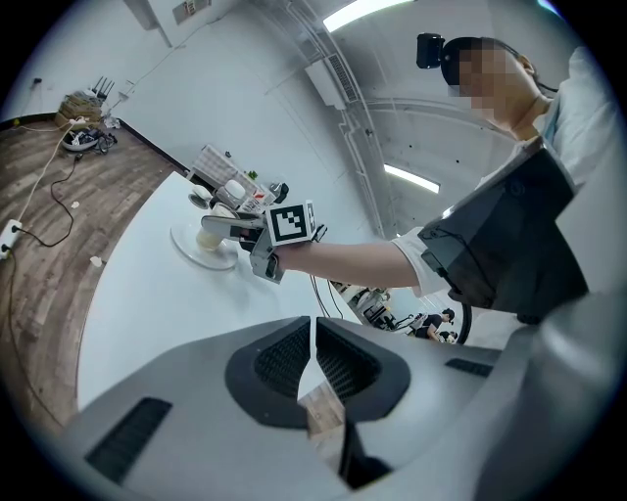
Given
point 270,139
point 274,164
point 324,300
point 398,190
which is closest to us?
point 324,300

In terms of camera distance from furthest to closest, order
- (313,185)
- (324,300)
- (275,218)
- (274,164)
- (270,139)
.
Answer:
(313,185), (274,164), (270,139), (324,300), (275,218)

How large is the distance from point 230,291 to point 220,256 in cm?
7.9

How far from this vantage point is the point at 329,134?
2.919 m

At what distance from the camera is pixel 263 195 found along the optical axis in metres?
0.444

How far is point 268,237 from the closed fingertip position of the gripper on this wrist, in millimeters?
165

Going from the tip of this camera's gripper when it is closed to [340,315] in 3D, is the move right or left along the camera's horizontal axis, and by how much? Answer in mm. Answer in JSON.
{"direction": "right", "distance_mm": 112}

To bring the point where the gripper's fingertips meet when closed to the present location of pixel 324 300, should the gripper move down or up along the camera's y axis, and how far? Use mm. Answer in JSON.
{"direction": "down", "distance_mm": 167}

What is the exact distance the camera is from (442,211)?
3146 mm

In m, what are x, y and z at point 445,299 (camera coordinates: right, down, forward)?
(4.575, 1.790, 3.986)

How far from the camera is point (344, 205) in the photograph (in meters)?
4.471

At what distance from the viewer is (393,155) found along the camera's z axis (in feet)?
10.191

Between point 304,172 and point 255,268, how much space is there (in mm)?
3412

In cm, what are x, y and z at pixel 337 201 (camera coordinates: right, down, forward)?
(72.2, -139.4, 422.2)

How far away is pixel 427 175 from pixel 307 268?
401.6 centimetres

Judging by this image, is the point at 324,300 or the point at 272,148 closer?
the point at 324,300

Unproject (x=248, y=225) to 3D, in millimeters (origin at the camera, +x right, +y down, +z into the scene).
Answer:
(-106, -38, 233)

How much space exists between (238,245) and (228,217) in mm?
147

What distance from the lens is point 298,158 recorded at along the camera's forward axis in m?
2.909

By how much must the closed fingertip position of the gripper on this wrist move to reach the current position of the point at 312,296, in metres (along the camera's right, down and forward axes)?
(-0.011, 0.124, 0.414)

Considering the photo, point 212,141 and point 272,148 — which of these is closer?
point 212,141

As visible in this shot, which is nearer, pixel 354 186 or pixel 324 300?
pixel 324 300

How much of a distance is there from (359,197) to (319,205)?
152.0cm

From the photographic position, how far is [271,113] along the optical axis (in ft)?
6.910

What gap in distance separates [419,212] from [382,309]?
10.895 ft

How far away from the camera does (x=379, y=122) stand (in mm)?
2556

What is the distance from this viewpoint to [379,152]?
255.8cm
